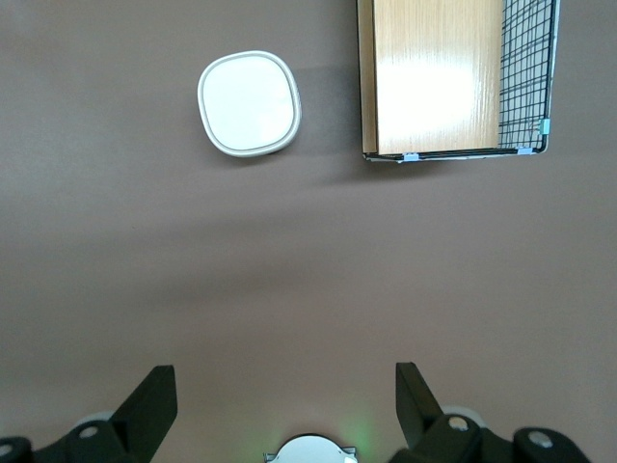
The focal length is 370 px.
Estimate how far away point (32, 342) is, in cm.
71.5
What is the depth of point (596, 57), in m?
0.605
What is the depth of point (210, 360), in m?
0.721
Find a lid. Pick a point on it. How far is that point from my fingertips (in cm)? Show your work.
Where the fingertips would meet: pixel (289, 359), depth ≈ 15.5 cm
Lid: pixel (247, 91), depth ≈ 48.4 cm
Forward = object depth - fingertip depth = 48.4 - 15.5 = 32.9 cm
Right of the fingertips ≈ -7.6 cm
Down from the fingertips ≈ -23.8 cm
Distance = √(forward² + right² + down²) = √(32.9² + (-7.6)² + (-23.8)²) = 41.3 cm
